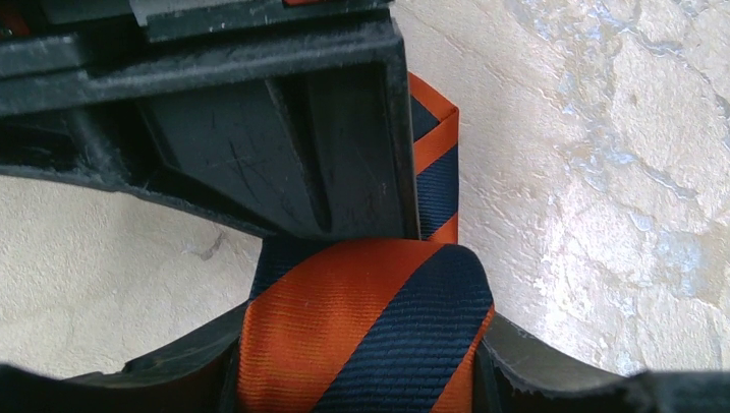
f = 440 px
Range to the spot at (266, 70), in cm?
It's 7.2 centimetres away.
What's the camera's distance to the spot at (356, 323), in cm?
It's roughly 8.6 centimetres from the lens.
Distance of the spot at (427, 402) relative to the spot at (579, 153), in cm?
~12.4 centimetres
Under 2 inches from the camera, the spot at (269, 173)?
Nope.
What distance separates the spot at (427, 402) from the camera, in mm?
That's 81 millimetres.
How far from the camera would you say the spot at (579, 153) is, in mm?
164 millimetres, roughly.
